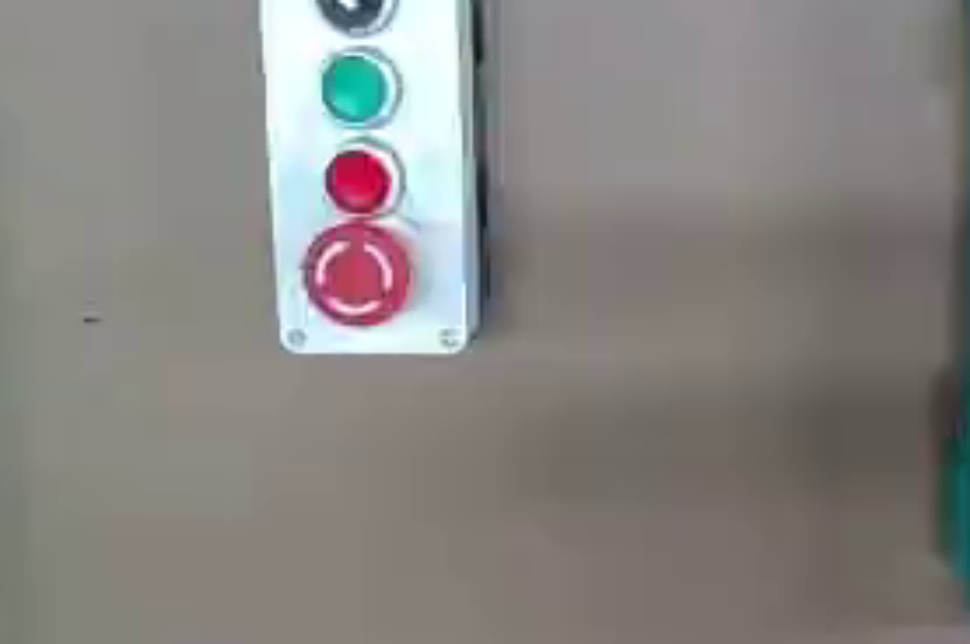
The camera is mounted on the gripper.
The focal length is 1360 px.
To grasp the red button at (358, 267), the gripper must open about 36 mm.
